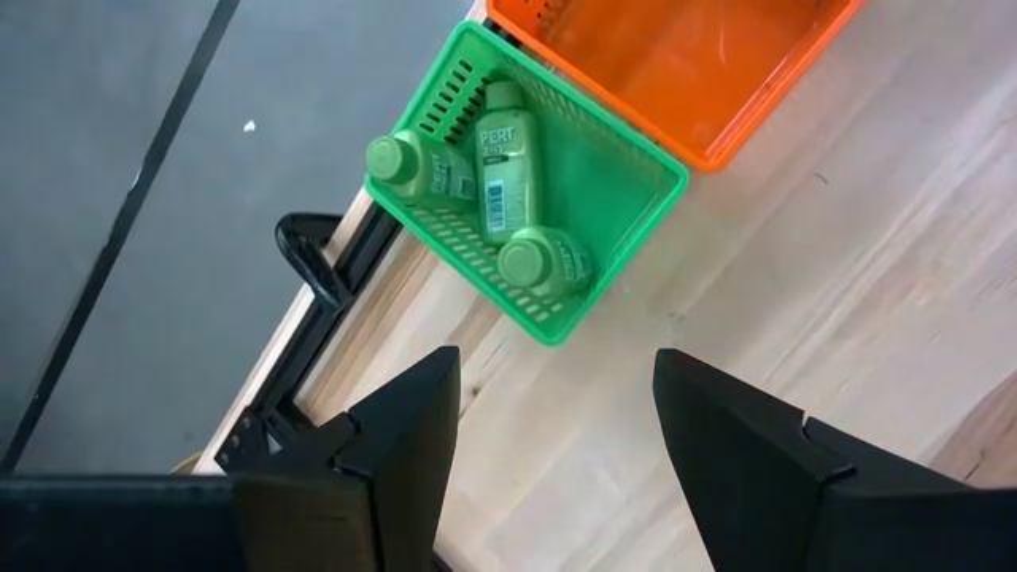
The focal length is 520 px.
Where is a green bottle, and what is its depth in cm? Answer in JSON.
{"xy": [506, 126], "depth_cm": 30.3}
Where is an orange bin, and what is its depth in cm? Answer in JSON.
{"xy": [690, 64], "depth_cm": 29.0}
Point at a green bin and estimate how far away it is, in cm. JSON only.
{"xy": [615, 181], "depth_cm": 30.7}
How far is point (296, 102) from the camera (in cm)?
142.5
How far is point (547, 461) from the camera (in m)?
0.336
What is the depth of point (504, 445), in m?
0.346
